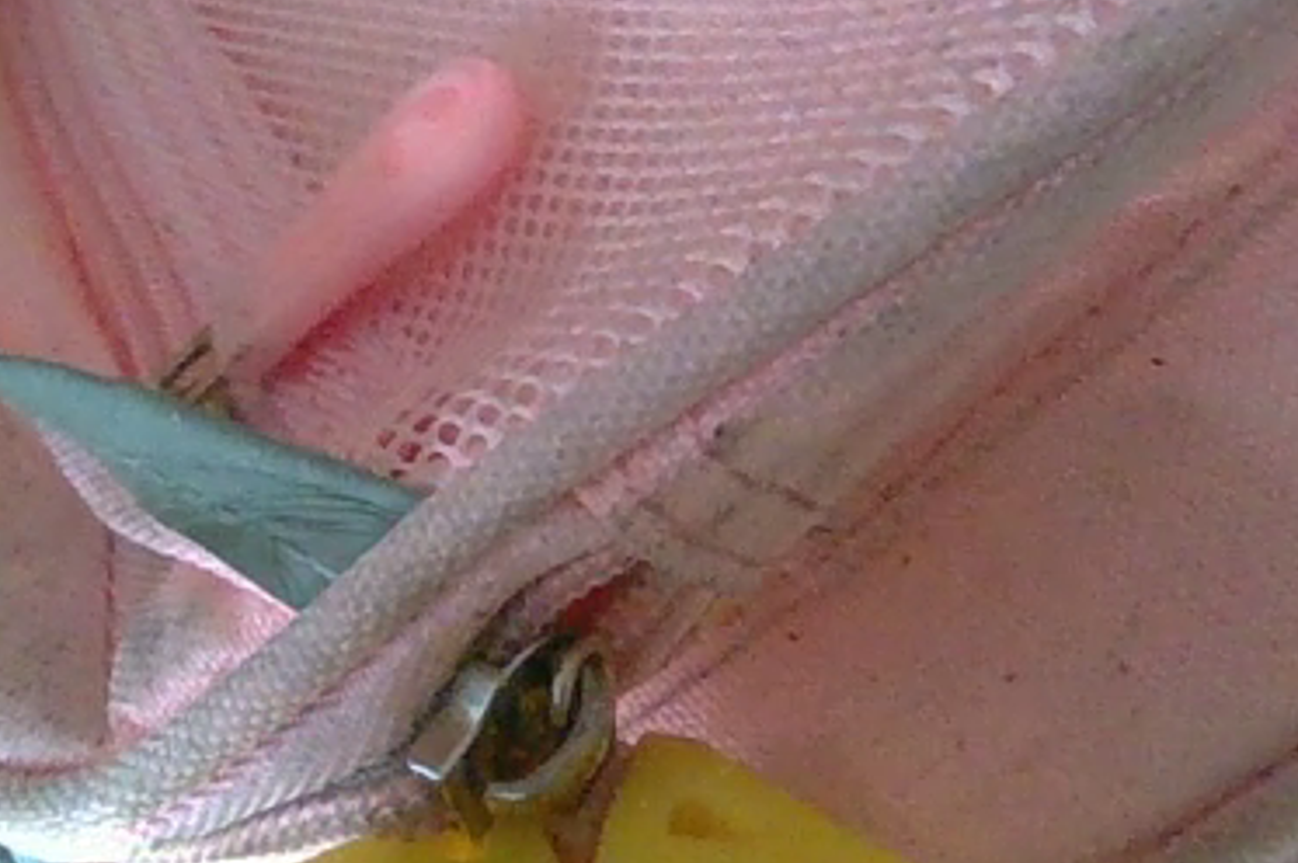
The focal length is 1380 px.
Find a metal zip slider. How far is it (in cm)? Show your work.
Pixel: (520, 735)
Edge pixels: (414, 772), (614, 702)
Size in the image = sqrt((614 - 414)^2 + (772 - 702)^2) = 212 px
Real size: about 1.2 cm
Depth = focal length * real size / size in the image = 1380 * 1.2 / 212 = 7.8 cm
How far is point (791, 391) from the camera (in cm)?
7.3
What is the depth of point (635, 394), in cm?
7.1
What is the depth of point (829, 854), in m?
0.075
